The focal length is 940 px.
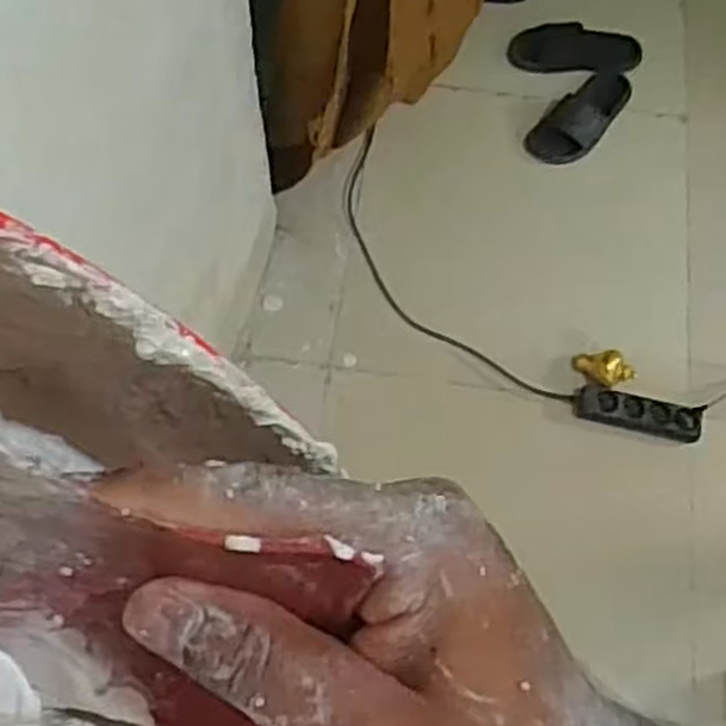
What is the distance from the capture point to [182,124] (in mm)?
1009

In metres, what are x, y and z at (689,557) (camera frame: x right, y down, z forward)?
(0.537, 0.317, 1.563)

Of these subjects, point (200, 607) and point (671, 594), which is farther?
point (671, 594)

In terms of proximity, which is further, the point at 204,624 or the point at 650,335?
the point at 650,335

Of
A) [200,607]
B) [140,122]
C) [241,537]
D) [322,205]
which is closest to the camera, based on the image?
[241,537]

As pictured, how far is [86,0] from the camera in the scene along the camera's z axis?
0.730 metres

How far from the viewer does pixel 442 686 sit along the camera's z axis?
0.199 m

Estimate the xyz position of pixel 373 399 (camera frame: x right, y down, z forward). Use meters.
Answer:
(0.019, 0.060, 1.580)

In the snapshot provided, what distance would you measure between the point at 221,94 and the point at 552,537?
2.888ft

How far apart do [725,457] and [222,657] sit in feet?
5.001

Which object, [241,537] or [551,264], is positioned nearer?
[241,537]

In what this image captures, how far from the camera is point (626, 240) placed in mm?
1686

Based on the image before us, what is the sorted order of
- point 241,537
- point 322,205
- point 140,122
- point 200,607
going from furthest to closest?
point 322,205
point 140,122
point 200,607
point 241,537

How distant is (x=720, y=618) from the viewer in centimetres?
158.8

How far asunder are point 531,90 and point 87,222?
1.126 m

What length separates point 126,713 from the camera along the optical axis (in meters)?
0.245

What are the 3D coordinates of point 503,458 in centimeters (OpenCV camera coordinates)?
(22.6, 15.1, 152.1)

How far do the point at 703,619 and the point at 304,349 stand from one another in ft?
2.590

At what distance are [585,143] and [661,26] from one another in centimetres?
31.2

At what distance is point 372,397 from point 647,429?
0.457 meters

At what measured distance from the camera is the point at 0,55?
647 mm

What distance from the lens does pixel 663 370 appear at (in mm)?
1632

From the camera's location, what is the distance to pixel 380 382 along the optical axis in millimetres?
1575
